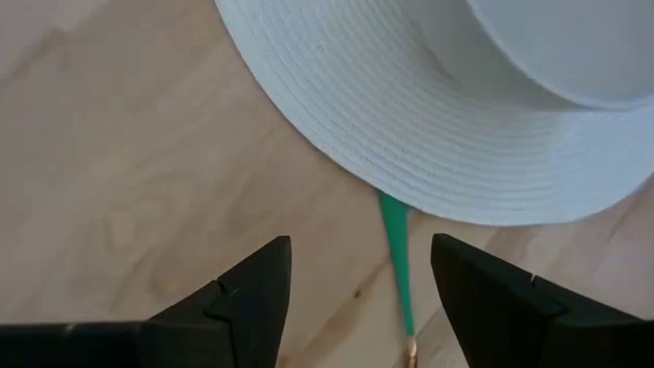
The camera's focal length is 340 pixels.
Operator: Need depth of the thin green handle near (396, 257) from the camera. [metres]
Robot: about 0.185 m
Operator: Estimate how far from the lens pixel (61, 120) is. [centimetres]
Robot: about 14.9 cm
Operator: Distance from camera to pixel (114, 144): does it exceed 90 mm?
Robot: yep
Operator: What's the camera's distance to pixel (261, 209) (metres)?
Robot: about 0.169 m
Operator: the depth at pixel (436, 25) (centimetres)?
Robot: about 17.5 cm
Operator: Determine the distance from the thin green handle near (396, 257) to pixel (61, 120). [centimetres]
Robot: about 17.4 cm
